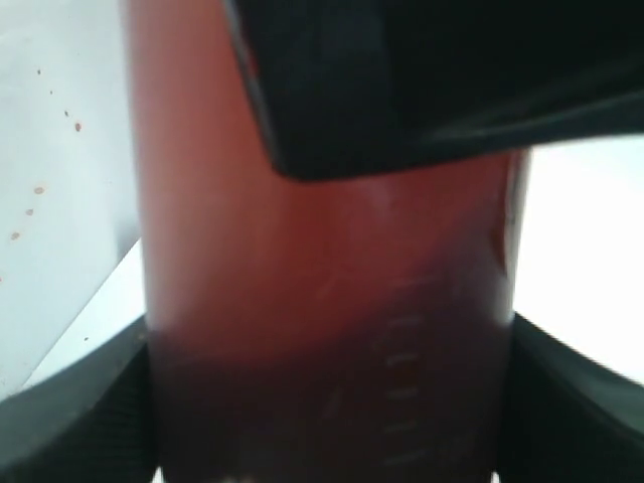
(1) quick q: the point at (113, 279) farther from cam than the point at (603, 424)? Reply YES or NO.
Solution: YES.
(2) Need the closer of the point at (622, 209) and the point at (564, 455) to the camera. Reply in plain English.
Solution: Comparing the point at (622, 209) with the point at (564, 455), the nearer to the camera is the point at (564, 455).
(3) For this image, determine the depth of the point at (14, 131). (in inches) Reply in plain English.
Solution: In this image, the depth of the point at (14, 131) is roughly 17.3 inches.
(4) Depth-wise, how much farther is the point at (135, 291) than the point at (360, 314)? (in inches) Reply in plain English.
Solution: The offset in depth of the point at (135, 291) relative to the point at (360, 314) is 16.9 inches.
